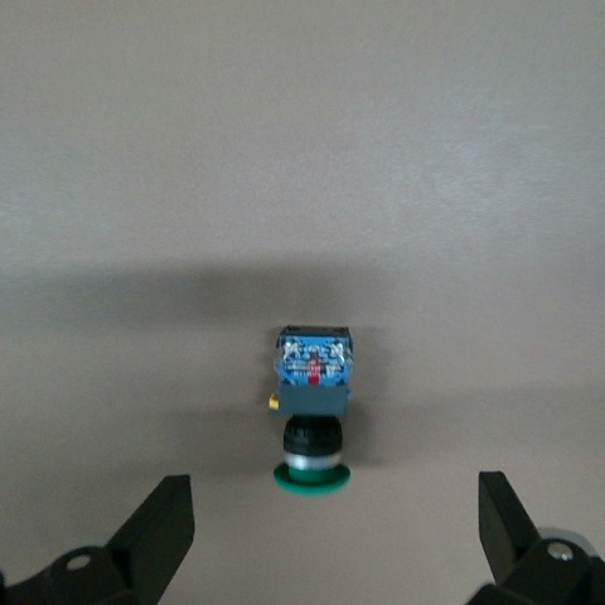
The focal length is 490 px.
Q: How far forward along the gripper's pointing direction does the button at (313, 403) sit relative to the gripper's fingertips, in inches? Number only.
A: 2.3
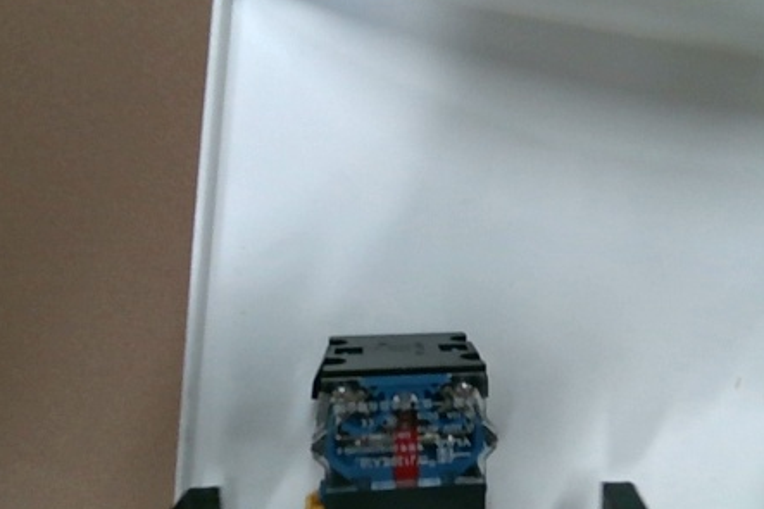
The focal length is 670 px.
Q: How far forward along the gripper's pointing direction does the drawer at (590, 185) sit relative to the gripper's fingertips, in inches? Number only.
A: 0.3
